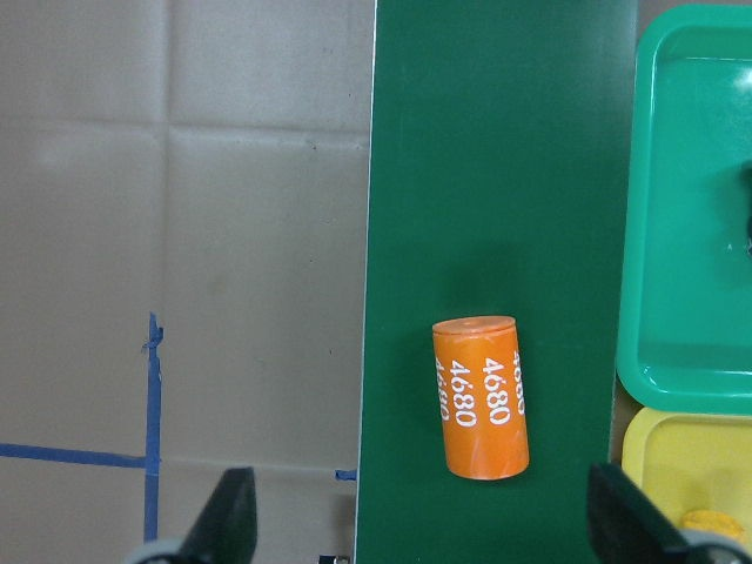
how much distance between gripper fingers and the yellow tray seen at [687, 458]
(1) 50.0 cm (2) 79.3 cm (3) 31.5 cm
3
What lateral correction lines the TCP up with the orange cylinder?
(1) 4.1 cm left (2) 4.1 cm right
2
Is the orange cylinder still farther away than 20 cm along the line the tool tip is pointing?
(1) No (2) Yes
1
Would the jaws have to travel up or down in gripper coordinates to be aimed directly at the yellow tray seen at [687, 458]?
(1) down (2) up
1
